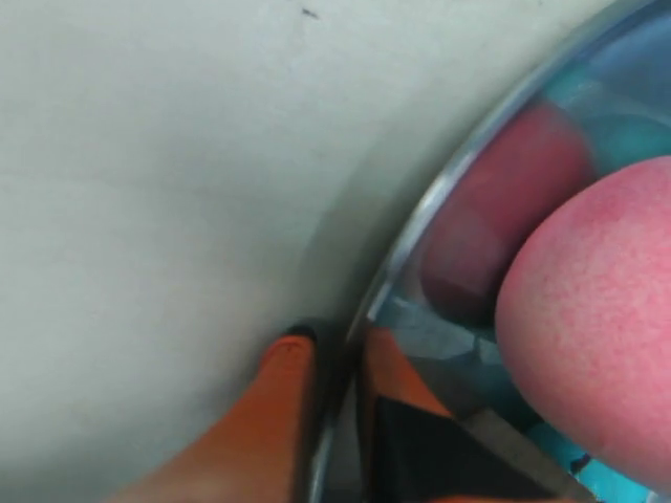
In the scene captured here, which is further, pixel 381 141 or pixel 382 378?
pixel 381 141

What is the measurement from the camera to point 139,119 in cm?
9.1

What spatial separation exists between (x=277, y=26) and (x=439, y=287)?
69mm

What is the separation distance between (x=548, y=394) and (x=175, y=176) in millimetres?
91

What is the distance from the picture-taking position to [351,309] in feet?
0.414

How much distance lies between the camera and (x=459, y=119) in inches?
4.78

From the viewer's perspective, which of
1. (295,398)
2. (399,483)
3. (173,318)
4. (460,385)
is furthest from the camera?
(460,385)

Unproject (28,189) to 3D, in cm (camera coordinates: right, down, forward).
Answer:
(-5.1, -0.7, 8.7)

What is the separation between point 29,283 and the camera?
0.302ft

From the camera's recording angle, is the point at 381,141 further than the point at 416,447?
Yes

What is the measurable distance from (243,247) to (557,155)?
7.7 cm

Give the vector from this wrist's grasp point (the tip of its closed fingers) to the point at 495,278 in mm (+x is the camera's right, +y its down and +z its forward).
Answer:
(38, -19, 9)

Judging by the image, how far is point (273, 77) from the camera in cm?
9.9

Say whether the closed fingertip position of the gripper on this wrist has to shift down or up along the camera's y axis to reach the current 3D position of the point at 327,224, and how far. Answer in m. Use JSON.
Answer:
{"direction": "up", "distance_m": 0.033}

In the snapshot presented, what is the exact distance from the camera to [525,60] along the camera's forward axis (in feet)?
0.407

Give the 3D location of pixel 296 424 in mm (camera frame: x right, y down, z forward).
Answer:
(-6, 30, 79)

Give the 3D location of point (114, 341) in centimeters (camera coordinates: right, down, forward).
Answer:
(-4.3, 2.2, 10.3)

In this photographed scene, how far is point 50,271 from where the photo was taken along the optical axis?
0.093m

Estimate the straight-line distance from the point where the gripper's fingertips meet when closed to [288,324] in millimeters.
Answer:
15

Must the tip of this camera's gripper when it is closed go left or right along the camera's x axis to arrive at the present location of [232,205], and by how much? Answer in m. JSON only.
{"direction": "left", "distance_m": 0.022}

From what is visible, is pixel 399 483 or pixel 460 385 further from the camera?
pixel 460 385

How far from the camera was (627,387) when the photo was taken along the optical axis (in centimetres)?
10.2

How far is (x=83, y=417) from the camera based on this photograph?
0.105 metres

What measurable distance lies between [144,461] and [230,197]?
6.4 cm

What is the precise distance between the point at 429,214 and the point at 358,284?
2.4 cm

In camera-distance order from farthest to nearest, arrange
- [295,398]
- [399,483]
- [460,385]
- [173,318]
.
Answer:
[460,385]
[173,318]
[295,398]
[399,483]

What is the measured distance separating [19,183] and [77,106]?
0.63 inches
